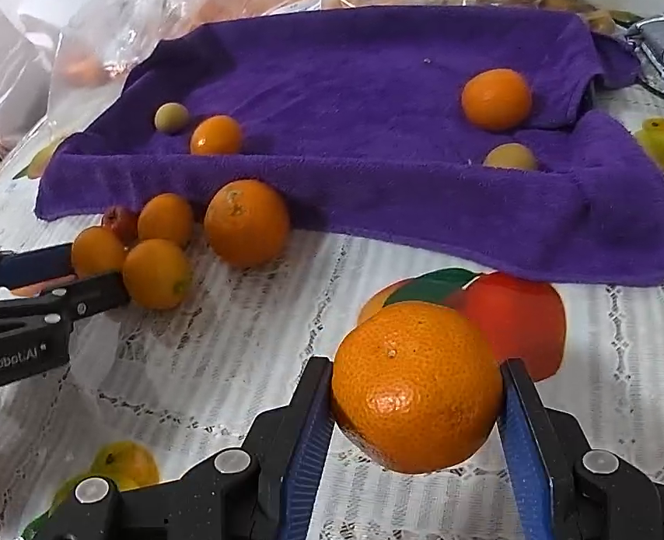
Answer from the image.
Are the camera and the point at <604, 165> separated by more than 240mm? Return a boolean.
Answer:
false
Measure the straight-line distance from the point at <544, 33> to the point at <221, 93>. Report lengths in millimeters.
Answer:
251mm
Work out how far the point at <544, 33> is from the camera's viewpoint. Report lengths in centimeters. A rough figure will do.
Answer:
29cm
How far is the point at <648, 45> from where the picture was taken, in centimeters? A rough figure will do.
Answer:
26cm
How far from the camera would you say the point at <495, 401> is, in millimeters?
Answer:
98mm
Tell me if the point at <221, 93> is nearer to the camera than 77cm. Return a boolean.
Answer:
true
